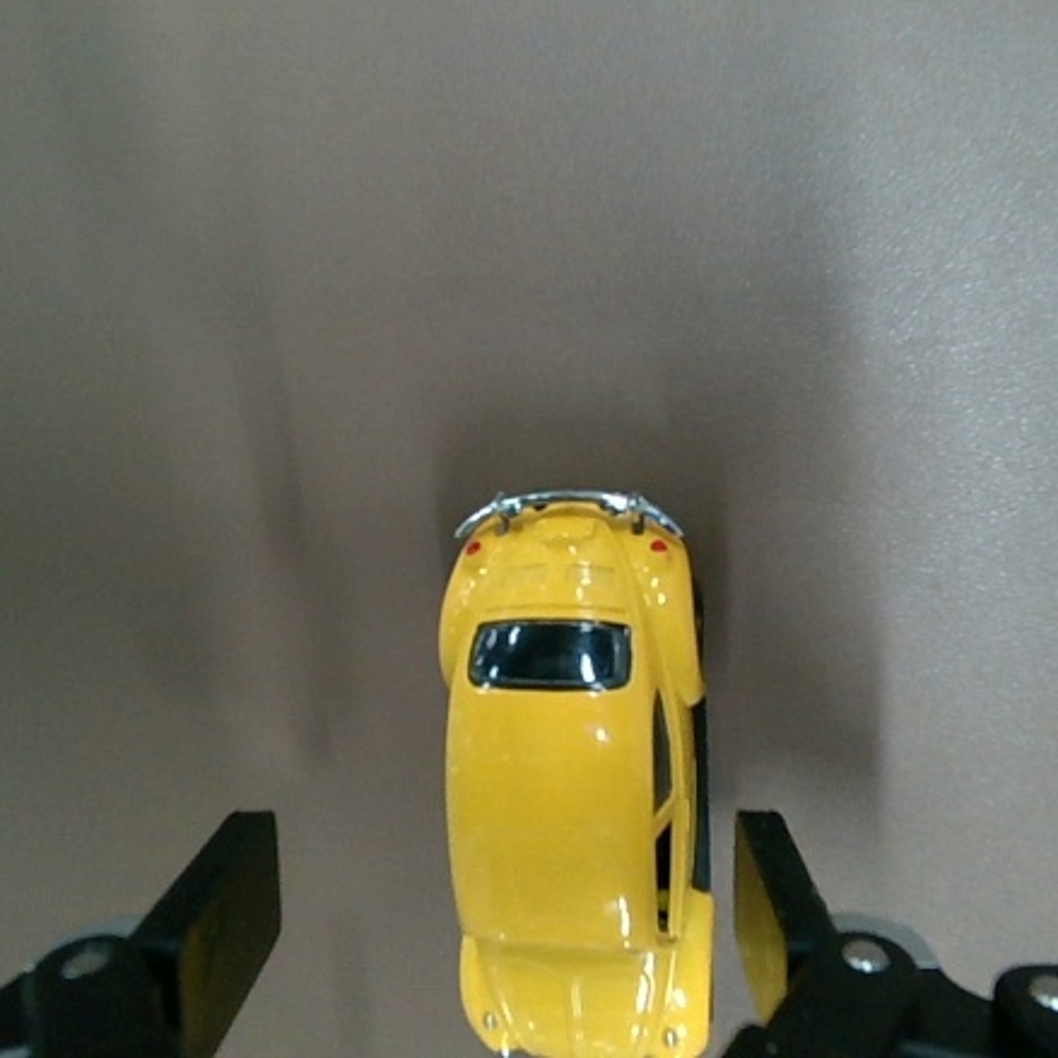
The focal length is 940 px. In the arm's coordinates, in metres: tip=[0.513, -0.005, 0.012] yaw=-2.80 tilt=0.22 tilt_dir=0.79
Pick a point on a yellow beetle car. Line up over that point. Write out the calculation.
Yellow beetle car: pixel (569, 625)
Going straight down, the gripper lands at: (505, 843)
Error right in the image: about 0.013 m
Error up in the image: about 0.042 m
Image right, in the arm's axes = (cos(yaw), sin(yaw)) = (cos(-2.80), sin(-2.80)) = (-0.942, -0.335)
Image up, in the arm's axes = (-sin(yaw), cos(yaw)) = (0.335, -0.942)
Move = error right * image right + error up * image up = 0.013 * (-0.942, -0.335) + 0.042 * (0.335, -0.942) = (0.002, -0.044) m
Goal = tip + move = (0.513, -0.005) + (0.002, -0.044) = (0.515, -0.049) m
Length of the move = sqrt(0.002^2 + (-0.044)^2) = 0.044 m
Lined up already (within 0.02 m)? 0.044 >= 0.02, so no
